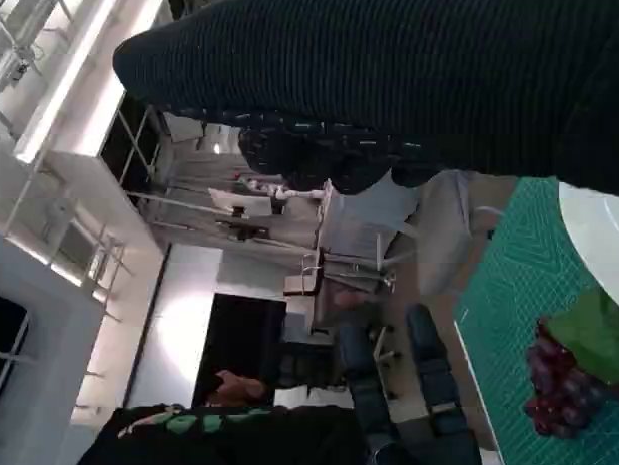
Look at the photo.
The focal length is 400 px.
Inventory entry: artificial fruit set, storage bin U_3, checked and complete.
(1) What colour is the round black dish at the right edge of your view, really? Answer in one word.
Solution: White
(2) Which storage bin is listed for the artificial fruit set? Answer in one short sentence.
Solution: The set is listed in storage bin U_3.
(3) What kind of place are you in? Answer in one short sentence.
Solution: You are indoors, in a room that looks like a lab or workshop.
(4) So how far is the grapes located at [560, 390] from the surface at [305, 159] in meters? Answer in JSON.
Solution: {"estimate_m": 0.371}
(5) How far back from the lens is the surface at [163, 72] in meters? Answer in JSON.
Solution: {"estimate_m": 0.081}
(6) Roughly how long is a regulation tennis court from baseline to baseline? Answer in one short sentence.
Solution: A regulation tennis court is about 23.8 metres long.
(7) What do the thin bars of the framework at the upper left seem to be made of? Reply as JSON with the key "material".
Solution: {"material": "metal"}
